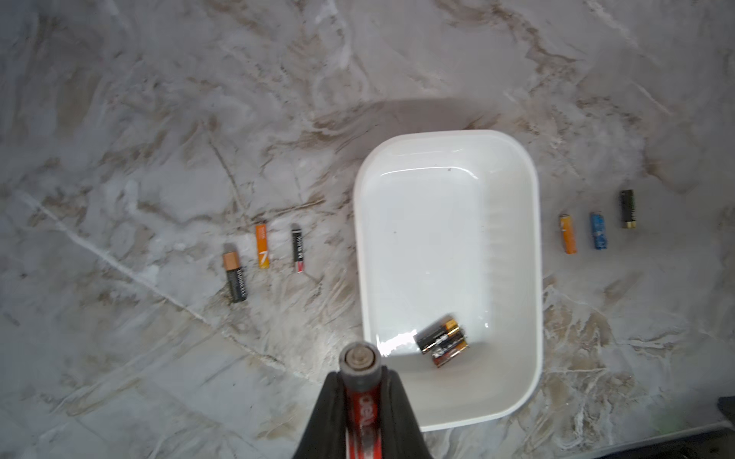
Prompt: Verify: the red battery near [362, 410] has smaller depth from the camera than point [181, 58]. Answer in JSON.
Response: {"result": true}

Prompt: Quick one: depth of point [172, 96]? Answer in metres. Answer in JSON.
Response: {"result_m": 0.251}

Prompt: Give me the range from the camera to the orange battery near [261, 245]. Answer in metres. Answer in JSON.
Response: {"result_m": 0.267}

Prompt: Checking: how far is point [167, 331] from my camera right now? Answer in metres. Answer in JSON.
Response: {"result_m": 0.263}

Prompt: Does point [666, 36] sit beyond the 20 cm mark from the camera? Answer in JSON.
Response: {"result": true}

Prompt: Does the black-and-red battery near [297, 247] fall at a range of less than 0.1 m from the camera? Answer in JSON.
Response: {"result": false}

